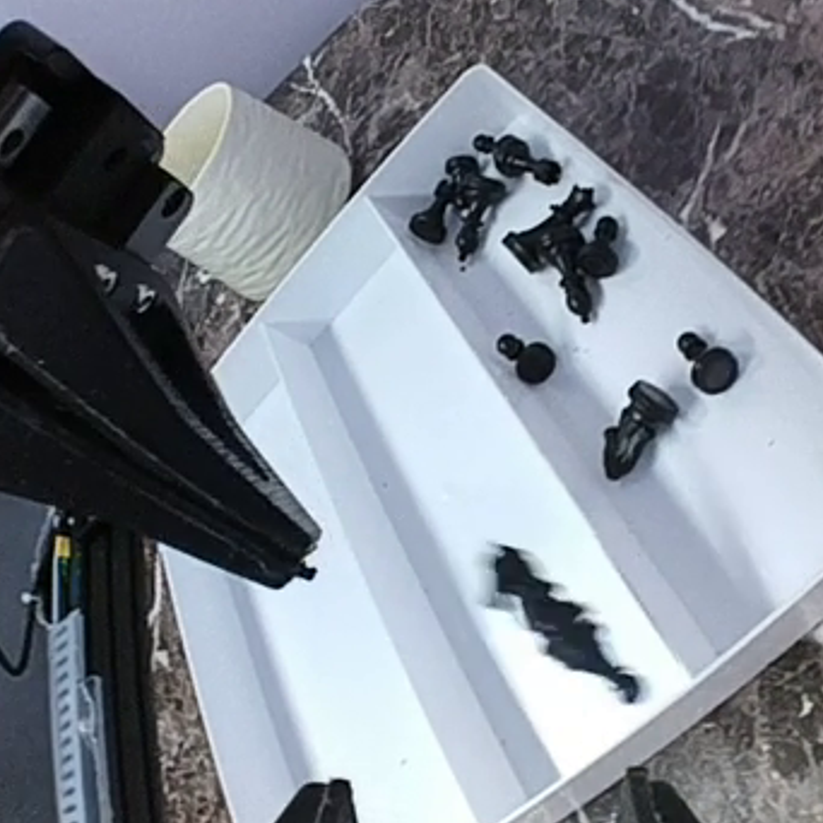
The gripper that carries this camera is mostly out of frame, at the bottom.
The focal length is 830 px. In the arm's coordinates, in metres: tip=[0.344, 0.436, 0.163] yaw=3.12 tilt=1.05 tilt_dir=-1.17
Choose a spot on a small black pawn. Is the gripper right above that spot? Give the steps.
Small black pawn: at (715, 369)
Spot straight below the gripper: (802, 783)
Offset right in the picture ~ -0.008 m
Offset up in the picture ~ 0.126 m
Picture right, in the arm's axes = (cos(yaw), sin(yaw)) = (cos(3.12), sin(3.12)) = (-1.000, 0.022)
Picture up, in the arm's axes = (-sin(yaw), cos(yaw)) = (-0.022, -1.000)
Move = offset right * picture right + offset up * picture up = -0.008 * (-1.000, 0.022) + 0.126 * (-0.022, -1.000) = (0.005, -0.126) m
New position = tip + move = (0.344, 0.436) + (0.005, -0.126) = (0.349, 0.310) m
Length of the move = sqrt(0.005**2 + (-0.126)**2) = 0.126 m
Lined up (within 0.02 m)? 0.126 >= 0.02, so no
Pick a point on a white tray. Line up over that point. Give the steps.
White tray: at (374, 675)
Spot straight below the gripper: (802, 783)
Offset right in the picture ~ -0.162 m
Offset up in the picture ~ 0.049 m
Picture right, in the arm's axes = (cos(yaw), sin(yaw)) = (cos(3.12), sin(3.12)) = (-1.000, 0.022)
Picture up, in the arm's axes = (-sin(yaw), cos(yaw)) = (-0.022, -1.000)
Move = offset right * picture right + offset up * picture up = -0.162 * (-1.000, 0.022) + 0.049 * (-0.022, -1.000) = (0.161, -0.053) m
New position = tip + move = (0.344, 0.436) + (0.161, -0.053) = (0.505, 0.383) m
Length of the move = sqrt(0.161**2 + (-0.053)**2) = 0.169 m
Lined up before the move (within 0.02 m)? 0.169 >= 0.02, so no
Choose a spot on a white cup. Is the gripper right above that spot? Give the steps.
White cup: at (268, 181)
Spot straight below the gripper: (802, 783)
Offset right in the picture ~ -0.202 m
Offset up in the picture ~ 0.281 m
Picture right, in the arm's axes = (cos(yaw), sin(yaw)) = (cos(3.12), sin(3.12)) = (-1.000, 0.022)
Picture up, in the arm's axes = (-sin(yaw), cos(yaw)) = (-0.022, -1.000)
Move = offset right * picture right + offset up * picture up = -0.202 * (-1.000, 0.022) + 0.281 * (-0.022, -1.000) = (0.196, -0.285) m
New position = tip + move = (0.344, 0.436) + (0.196, -0.285) = (0.540, 0.151) m
Length of the move = sqrt(0.196**2 + (-0.285)**2) = 0.346 m
Lined up (within 0.02 m)? 0.346 >= 0.02, so no
